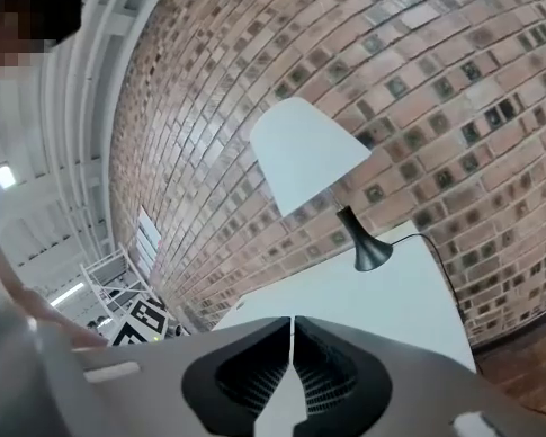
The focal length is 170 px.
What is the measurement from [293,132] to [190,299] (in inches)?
58.42

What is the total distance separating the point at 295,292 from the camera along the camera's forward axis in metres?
0.462

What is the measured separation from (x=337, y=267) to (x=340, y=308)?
165 mm

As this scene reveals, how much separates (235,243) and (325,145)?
56.8cm

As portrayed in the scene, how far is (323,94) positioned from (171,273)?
1512 millimetres

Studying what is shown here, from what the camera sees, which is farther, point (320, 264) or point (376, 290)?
point (320, 264)

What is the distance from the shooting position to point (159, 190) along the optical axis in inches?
35.48

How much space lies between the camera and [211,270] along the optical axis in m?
0.904

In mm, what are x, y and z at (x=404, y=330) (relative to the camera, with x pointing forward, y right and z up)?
(143, 157, -133)

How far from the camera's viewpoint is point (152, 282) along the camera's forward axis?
5.891 feet

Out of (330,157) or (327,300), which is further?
(327,300)

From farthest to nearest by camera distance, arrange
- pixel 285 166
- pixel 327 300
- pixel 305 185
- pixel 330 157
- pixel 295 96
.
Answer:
pixel 295 96
pixel 327 300
pixel 285 166
pixel 305 185
pixel 330 157

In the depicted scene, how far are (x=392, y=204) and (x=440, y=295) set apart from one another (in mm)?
281

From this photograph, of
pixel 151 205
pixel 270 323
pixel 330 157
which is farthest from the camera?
pixel 151 205

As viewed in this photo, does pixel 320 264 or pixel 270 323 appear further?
pixel 320 264

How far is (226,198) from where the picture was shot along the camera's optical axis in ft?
2.120

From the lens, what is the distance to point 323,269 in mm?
473

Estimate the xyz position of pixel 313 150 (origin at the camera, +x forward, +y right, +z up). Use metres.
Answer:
(0.248, 0.060, 0.105)

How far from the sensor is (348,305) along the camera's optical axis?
0.859ft

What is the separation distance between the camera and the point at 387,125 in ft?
1.051

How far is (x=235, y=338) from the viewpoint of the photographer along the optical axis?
0.070 meters

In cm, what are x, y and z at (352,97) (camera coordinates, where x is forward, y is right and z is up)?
(33.7, 18.2, 29.4)

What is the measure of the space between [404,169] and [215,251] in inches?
31.97
